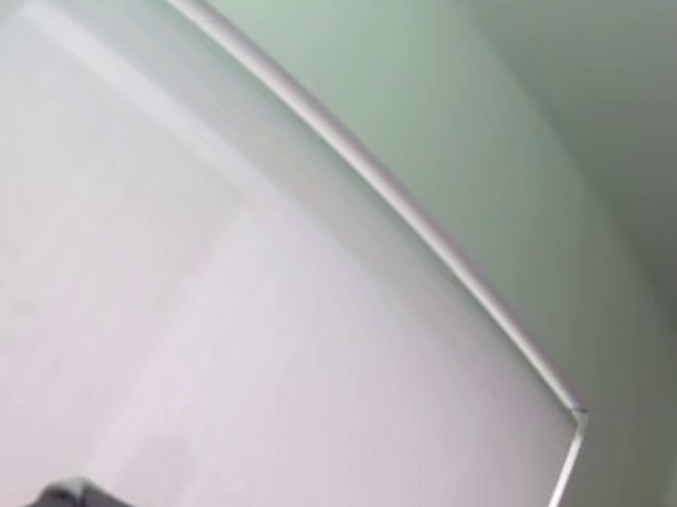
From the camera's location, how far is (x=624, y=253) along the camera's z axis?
4.647 ft

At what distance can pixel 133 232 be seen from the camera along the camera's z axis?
0.77 m

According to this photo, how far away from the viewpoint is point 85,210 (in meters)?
0.74

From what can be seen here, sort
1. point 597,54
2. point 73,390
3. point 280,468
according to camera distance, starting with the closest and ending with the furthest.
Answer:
1. point 73,390
2. point 280,468
3. point 597,54

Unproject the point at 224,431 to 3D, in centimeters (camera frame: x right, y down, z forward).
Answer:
(-13.1, 21.0, 82.2)

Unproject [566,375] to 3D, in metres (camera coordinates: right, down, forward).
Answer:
(0.430, 0.204, 1.258)

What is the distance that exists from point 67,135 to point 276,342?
0.35 meters

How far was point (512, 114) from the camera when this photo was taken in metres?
1.20

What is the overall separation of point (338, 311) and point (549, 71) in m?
0.55

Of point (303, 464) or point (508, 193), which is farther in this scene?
point (508, 193)

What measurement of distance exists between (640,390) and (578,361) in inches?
11.58

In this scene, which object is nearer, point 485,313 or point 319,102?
point 319,102

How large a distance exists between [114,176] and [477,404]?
0.66 metres

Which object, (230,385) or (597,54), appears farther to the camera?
(597,54)

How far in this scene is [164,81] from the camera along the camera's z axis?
0.82 m

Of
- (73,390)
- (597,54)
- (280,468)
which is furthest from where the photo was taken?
(597,54)

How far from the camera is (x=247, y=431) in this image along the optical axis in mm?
842

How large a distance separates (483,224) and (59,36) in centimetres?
68.6

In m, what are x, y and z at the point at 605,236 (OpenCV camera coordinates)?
(0.546, -0.043, 1.371)

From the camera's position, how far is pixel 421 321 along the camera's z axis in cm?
103.7

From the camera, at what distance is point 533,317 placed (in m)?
1.19

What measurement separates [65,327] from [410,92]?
1.999 ft

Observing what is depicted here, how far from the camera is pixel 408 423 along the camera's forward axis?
3.312ft
